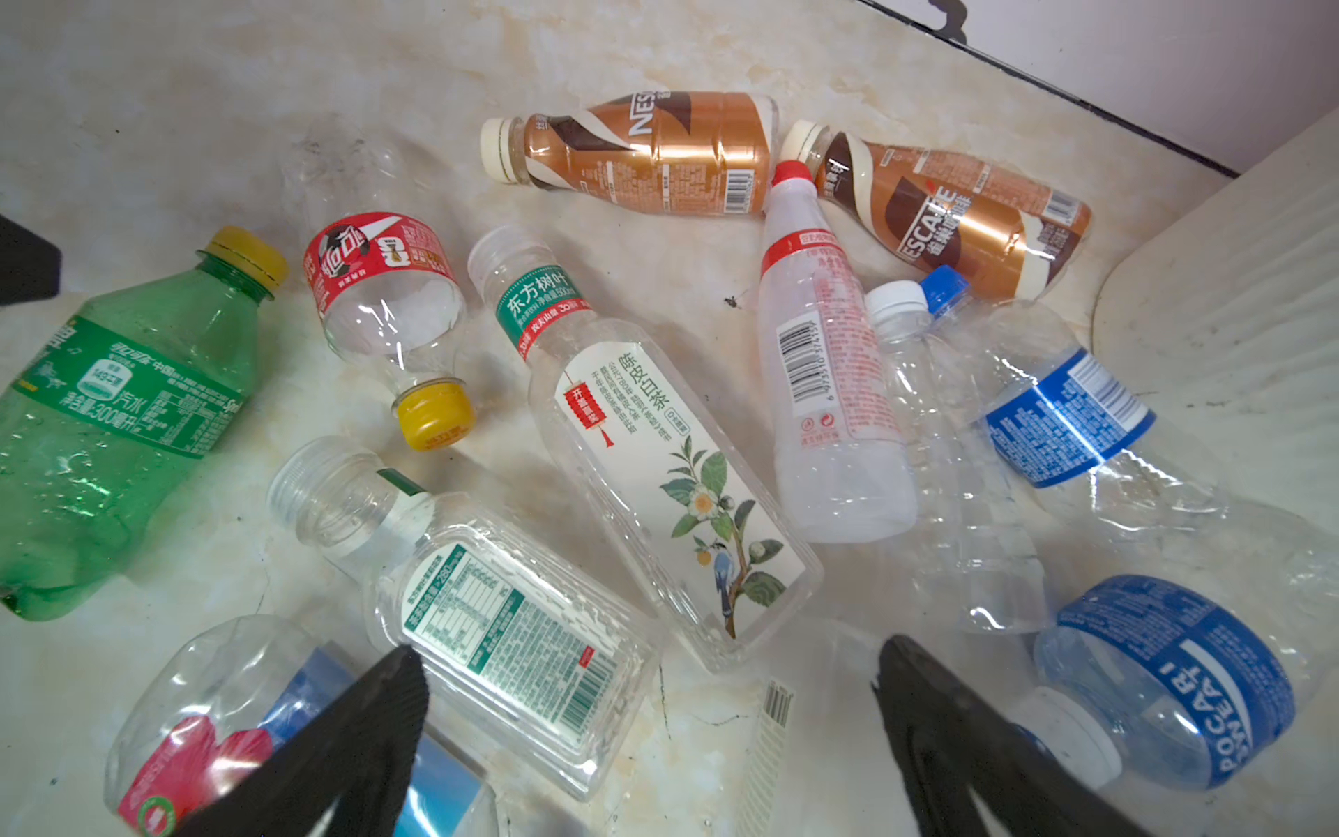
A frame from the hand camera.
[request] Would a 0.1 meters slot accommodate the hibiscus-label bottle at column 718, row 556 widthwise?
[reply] Yes
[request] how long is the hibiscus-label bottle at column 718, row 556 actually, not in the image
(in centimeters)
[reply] About 20.1 centimeters
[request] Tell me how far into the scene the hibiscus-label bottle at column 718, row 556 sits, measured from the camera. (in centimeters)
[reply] About 17.2 centimeters
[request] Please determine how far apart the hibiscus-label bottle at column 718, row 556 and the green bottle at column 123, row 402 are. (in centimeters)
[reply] About 23.7 centimeters
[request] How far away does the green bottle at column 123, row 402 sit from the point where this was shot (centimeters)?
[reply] About 18.3 centimeters
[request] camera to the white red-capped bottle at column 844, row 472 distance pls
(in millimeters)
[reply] About 187 millimeters
